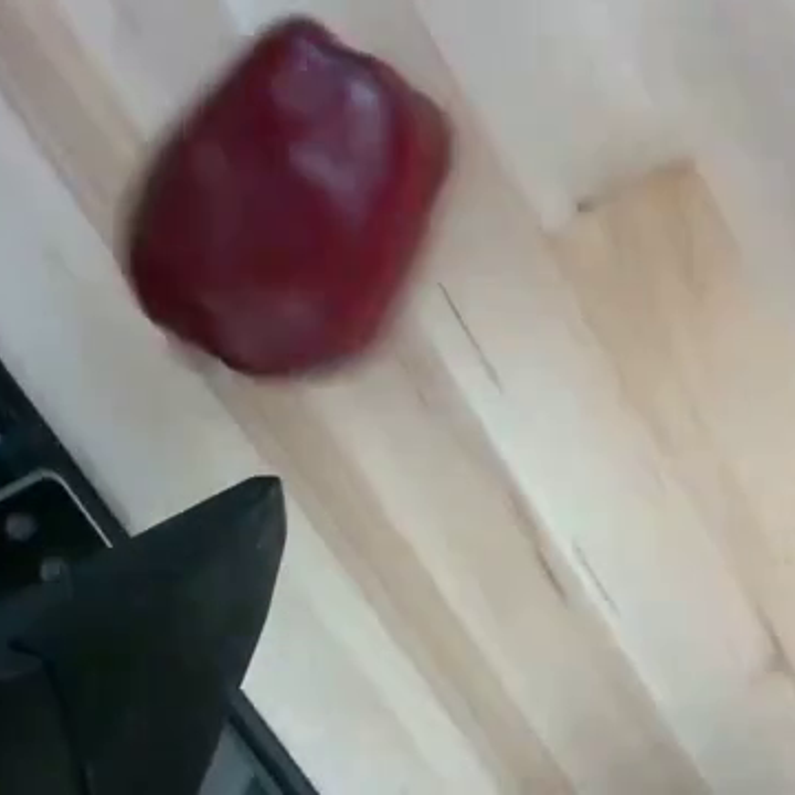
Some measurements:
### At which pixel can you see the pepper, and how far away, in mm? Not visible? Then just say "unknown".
(285, 197), 155 mm

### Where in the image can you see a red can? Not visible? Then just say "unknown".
unknown

